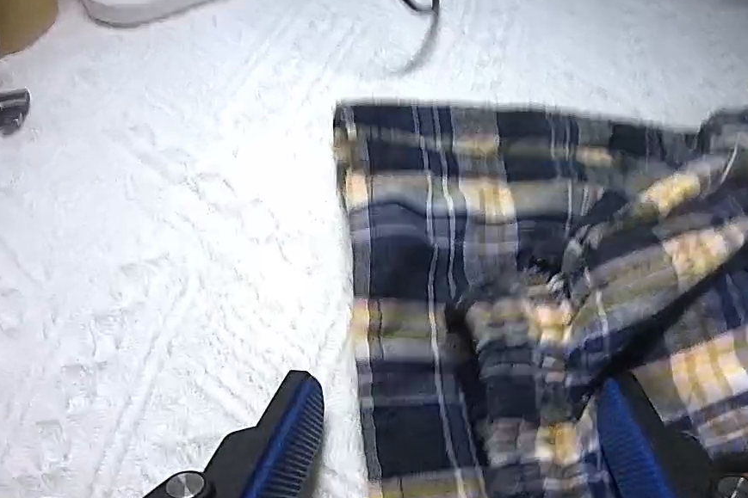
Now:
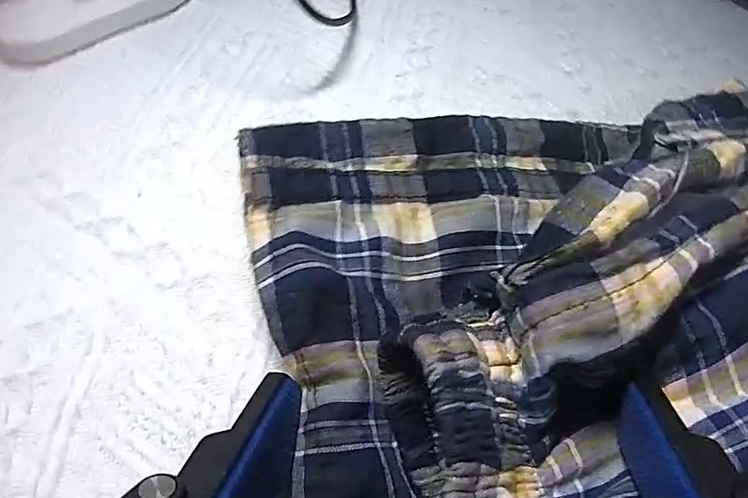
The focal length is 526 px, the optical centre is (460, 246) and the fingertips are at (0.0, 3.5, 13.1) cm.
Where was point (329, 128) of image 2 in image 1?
[421, 109]
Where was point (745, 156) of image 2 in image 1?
out of view
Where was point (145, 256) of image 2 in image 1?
[241, 210]
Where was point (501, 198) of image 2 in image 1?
[573, 182]
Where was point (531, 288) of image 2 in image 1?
[601, 250]
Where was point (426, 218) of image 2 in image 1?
[506, 194]
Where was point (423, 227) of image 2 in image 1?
[503, 202]
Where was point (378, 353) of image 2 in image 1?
[444, 315]
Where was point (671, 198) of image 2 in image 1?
[721, 184]
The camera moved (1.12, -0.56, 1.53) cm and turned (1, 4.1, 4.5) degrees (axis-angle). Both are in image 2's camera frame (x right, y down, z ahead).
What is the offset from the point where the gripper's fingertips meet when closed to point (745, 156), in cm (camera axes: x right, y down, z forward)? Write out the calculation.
In image 1: out of view, so can't triangulate
Depth ≈ 13.8 cm
Right of the camera ≈ 8.5 cm
Down from the camera ≈ -2.6 cm
From the fingertips = (right, down, depth) - fingertips = (8.5, -2.6, 13.8) - (0.0, 3.5, 13.1) = (8.5, -6.1, 0.7) cm
If I closed now, would that point be between the fingertips? no
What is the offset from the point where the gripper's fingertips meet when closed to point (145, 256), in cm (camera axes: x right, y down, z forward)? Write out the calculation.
In image 1: (241, 210)
Lens distortion: too large to triangulate
Depth ≈ 13.0 cm
Right of the camera ≈ -8.9 cm
Down from the camera ≈ 0.3 cm
From the fingertips = (right, down, depth) - fingertips = (-8.9, 0.3, 13.0) - (0.0, 3.5, 13.1) = (-8.9, -3.2, -0.1) cm
If I closed now, would that point be between the fingertips? no
